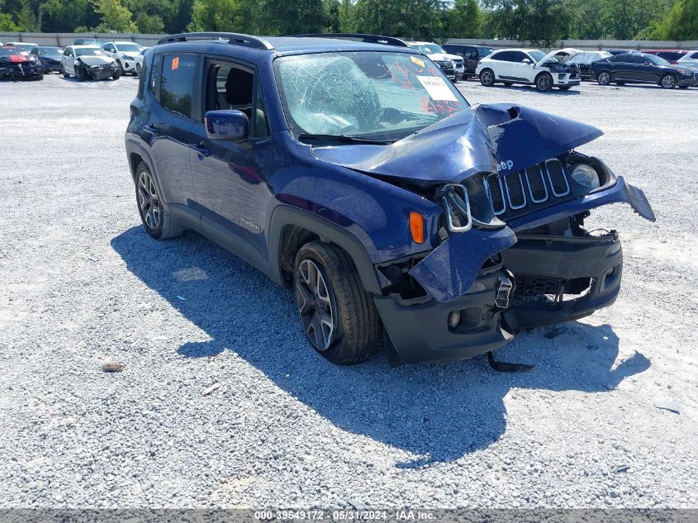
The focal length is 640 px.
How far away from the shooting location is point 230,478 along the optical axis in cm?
303

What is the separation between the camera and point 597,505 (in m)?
2.85

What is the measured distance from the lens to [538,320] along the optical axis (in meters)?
4.09

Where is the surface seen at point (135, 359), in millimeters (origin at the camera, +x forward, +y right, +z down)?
(4109, -1384, 636)

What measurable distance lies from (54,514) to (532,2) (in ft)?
159

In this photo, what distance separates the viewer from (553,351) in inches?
165

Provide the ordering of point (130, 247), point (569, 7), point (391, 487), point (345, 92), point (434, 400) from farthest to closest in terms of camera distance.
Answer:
point (569, 7) → point (130, 247) → point (345, 92) → point (434, 400) → point (391, 487)

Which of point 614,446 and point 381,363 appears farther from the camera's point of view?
point 381,363

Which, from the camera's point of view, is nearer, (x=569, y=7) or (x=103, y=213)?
(x=103, y=213)

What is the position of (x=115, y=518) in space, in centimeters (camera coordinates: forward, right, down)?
(279, -103, 113)

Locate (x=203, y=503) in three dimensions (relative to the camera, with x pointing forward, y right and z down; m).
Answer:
(2.88, -0.66, 1.10)

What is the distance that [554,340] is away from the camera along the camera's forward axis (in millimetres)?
4352

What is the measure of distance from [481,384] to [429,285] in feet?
3.08

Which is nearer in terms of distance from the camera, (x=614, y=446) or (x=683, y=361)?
(x=614, y=446)

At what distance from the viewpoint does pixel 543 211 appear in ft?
13.2

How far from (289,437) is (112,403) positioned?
1.09m

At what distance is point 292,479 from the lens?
3.02 metres

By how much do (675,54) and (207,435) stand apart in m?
36.6

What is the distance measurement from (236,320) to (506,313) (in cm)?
193

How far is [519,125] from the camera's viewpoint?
14.4ft

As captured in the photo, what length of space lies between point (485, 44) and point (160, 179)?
1738 inches

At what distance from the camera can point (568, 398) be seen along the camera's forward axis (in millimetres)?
3672

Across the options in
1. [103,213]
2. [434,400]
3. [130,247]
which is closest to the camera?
[434,400]
